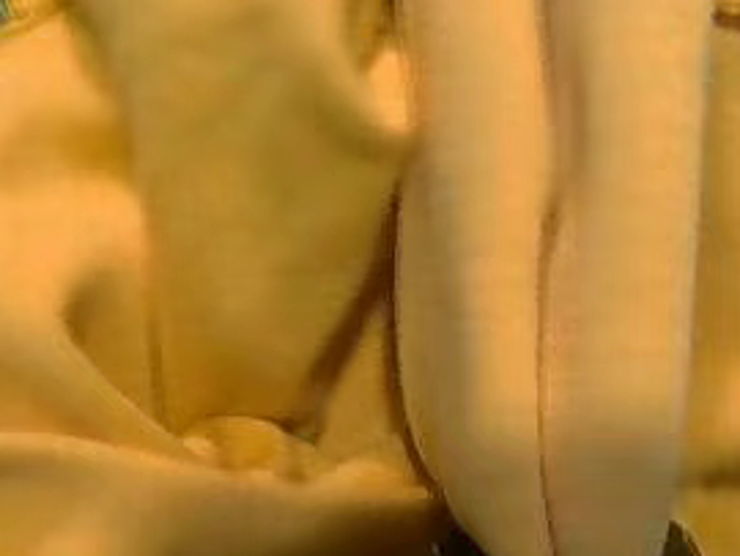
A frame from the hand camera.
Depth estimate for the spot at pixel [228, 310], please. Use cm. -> It's roughly 10.2 centimetres from the lens.
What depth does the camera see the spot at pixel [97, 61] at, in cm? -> The camera is 10.5 centimetres from the spot at pixel [97, 61].
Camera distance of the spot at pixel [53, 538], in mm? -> Around 95 millimetres.
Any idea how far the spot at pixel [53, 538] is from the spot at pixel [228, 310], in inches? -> approx 1.0 inches
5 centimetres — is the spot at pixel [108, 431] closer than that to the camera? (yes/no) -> no
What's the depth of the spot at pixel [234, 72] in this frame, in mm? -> Approximately 93 millimetres.
